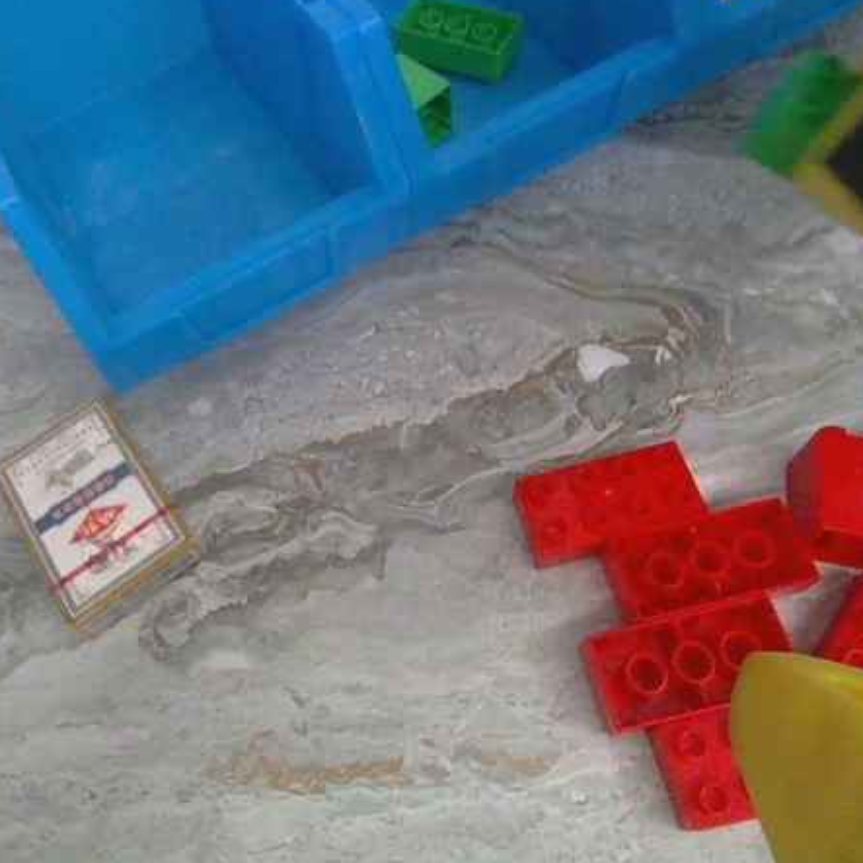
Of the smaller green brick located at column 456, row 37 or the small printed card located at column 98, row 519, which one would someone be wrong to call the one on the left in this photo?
The smaller green brick.
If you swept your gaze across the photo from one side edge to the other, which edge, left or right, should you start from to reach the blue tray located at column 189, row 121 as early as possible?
Left.
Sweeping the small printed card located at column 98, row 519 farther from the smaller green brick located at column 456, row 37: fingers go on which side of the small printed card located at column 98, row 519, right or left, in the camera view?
Right.
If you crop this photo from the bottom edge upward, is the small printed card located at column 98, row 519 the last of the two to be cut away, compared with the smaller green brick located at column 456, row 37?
No.
